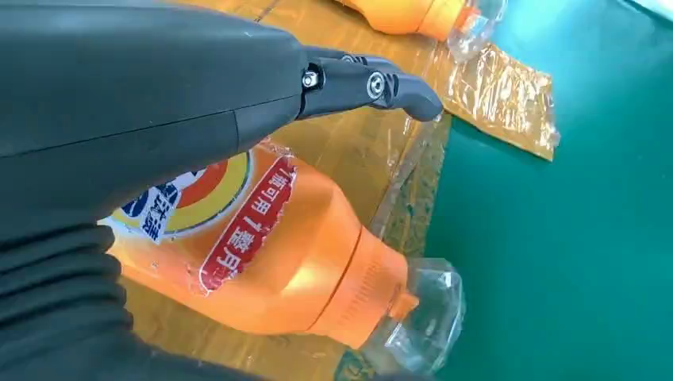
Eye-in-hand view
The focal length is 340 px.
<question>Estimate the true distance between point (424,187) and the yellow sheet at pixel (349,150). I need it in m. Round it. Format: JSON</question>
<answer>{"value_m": 0.06}</answer>
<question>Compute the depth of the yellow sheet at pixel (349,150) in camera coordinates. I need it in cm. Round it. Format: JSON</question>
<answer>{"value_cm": 23}</answer>
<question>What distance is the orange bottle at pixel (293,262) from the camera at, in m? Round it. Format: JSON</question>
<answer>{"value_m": 0.13}</answer>
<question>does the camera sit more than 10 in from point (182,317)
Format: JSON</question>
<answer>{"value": false}</answer>
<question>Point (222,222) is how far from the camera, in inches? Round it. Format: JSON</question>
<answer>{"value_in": 5}</answer>
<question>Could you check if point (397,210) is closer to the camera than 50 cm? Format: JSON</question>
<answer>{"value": true}</answer>
